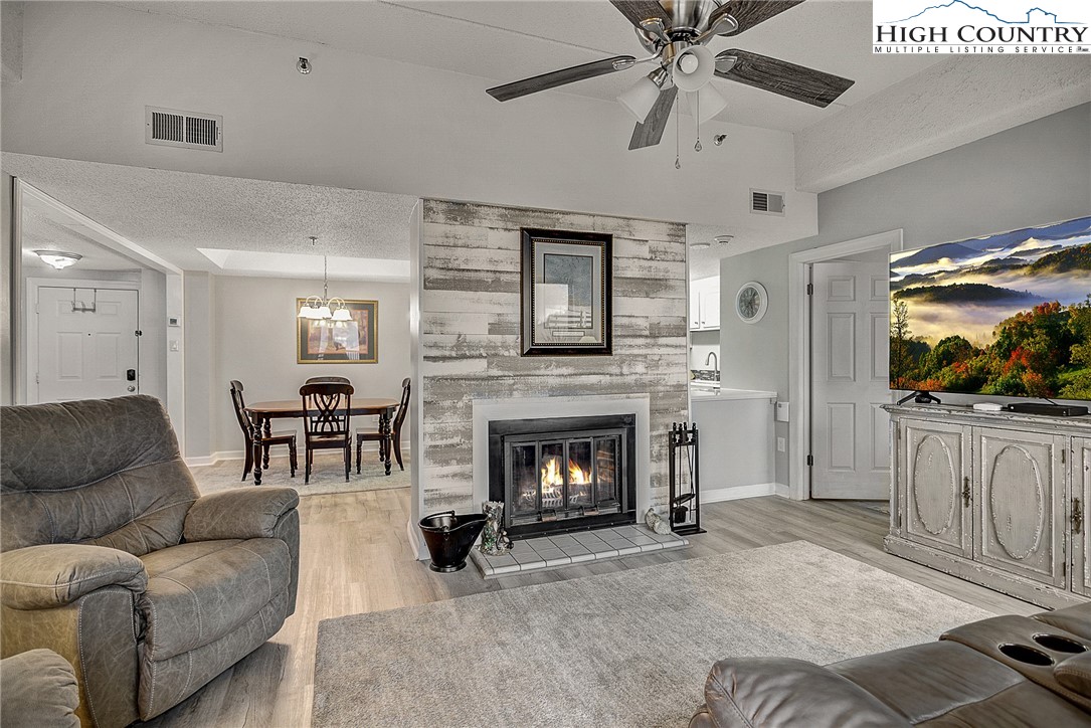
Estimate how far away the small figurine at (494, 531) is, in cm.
349.6
